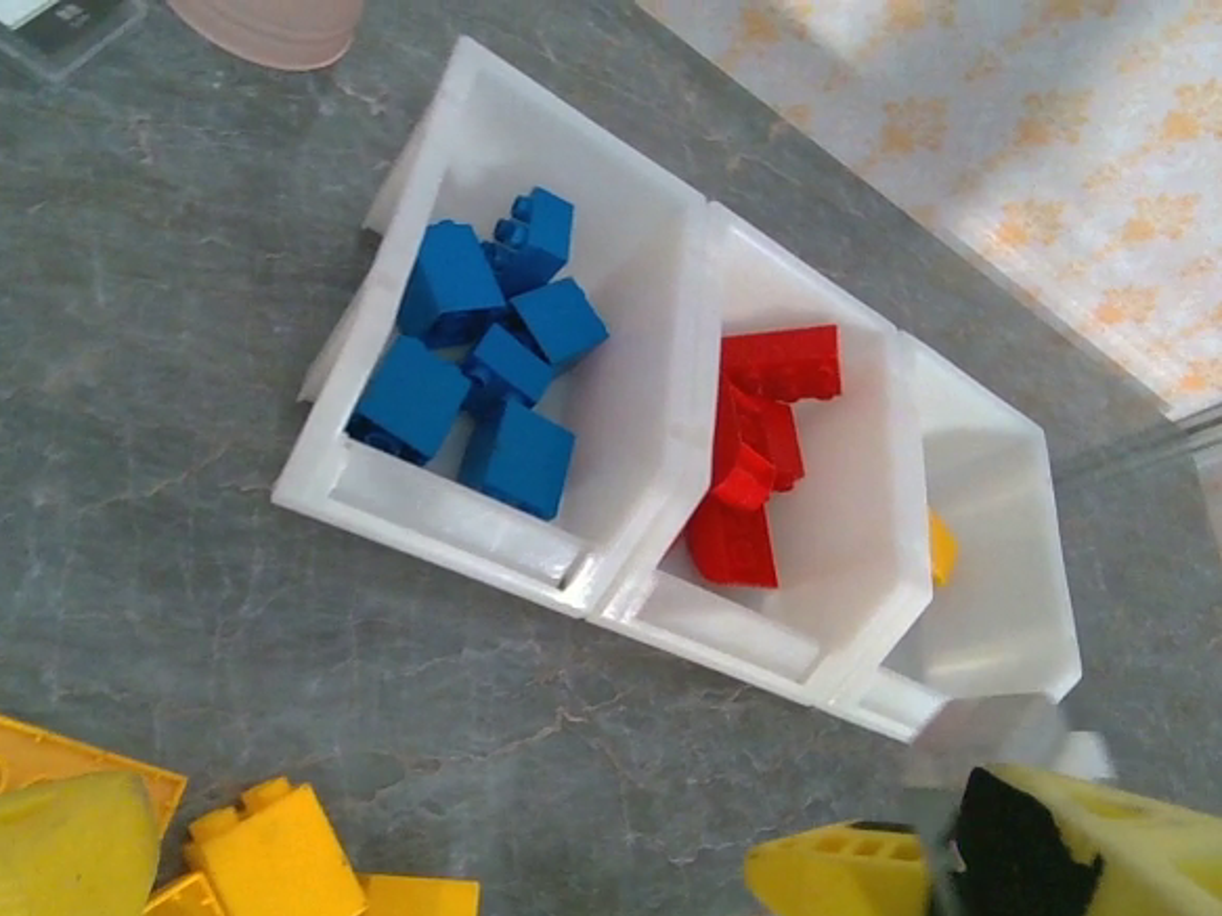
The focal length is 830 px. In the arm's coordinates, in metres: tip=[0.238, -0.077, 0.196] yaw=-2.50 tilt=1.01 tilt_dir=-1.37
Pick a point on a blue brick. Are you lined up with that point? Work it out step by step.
Blue brick: pixel (562, 325)
Going straight down, the gripper lands at: (221, 846)
Offset right in the picture ≈ 0.104 m
Offset up in the picture ≈ 0.202 m
Picture right, in the arm's axes = (cos(yaw), sin(yaw)) = (cos(-2.50), sin(-2.50)) = (-0.801, -0.598)
Picture up, in the arm's axes = (-sin(yaw), cos(yaw)) = (0.598, -0.801)
Move = offset right * picture right + offset up * picture up = 0.104 * (-0.801, -0.598) + 0.202 * (0.598, -0.801) = (0.037, -0.224) m
New position = tip + move = (0.238, -0.077) + (0.037, -0.224) = (0.275, -0.301) m
Distance to move = sqrt(0.037^2 + (-0.224)^2) = 0.227 m
Lined up (within 0.02 m)? 0.227 >= 0.02, so no
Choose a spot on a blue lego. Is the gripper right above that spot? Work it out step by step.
Blue lego: pixel (516, 462)
Going straight down, the gripper lands at: (221, 846)
Offset right in the picture ≈ 0.084 m
Offset up in the picture ≈ 0.133 m
Picture right, in the arm's axes = (cos(yaw), sin(yaw)) = (cos(-2.50), sin(-2.50)) = (-0.801, -0.598)
Picture up, in the arm's axes = (-sin(yaw), cos(yaw)) = (0.598, -0.801)
Move = offset right * picture right + offset up * picture up = 0.084 * (-0.801, -0.598) + 0.133 * (0.598, -0.801) = (0.012, -0.157) m
New position = tip + move = (0.238, -0.077) + (0.012, -0.157) = (0.250, -0.234) m
Distance to move = sqrt(0.012^2 + (-0.157)^2) = 0.157 m
Lined up (within 0.02 m)? 0.157 >= 0.02, so no
